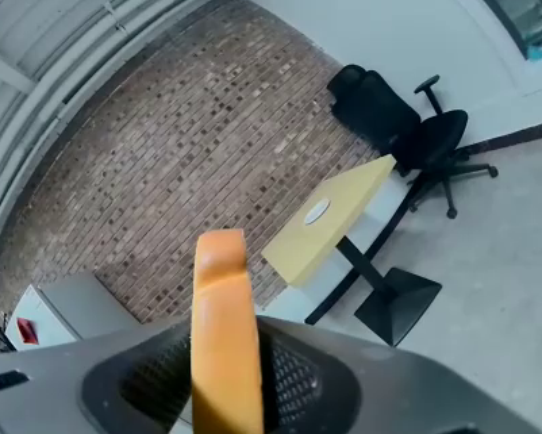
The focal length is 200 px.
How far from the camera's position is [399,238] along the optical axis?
1572 millimetres

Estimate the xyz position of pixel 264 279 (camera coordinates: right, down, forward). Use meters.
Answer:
(-0.041, 0.463, 1.497)

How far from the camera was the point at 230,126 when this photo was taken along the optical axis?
143.7 cm

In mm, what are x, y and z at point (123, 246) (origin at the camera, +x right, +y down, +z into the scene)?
(-1092, 226, 1263)

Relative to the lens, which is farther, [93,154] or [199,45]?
[199,45]

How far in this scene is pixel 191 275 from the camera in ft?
4.519

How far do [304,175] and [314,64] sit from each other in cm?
102.5

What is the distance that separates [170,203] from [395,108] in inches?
73.22

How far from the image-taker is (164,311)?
1.331 metres

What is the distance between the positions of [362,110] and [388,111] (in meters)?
0.207

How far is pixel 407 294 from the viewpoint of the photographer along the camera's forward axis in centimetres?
109.6

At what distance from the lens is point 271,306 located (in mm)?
1509

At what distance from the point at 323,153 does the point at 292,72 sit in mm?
739

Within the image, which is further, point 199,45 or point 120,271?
point 199,45

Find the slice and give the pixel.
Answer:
[226, 383]

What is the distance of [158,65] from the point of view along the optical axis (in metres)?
1.309

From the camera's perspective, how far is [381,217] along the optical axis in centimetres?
168.5
